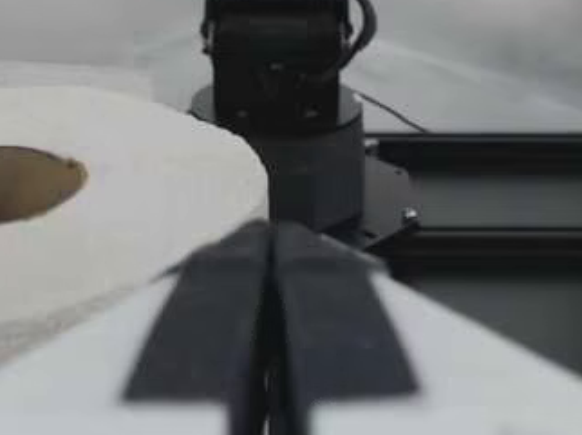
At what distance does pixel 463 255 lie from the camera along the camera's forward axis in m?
0.74

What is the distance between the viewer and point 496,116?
97.6 cm

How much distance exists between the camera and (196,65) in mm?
947

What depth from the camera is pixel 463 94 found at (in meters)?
0.97

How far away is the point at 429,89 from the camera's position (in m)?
0.96

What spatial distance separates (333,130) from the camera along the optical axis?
703 mm

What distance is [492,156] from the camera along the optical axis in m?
0.86
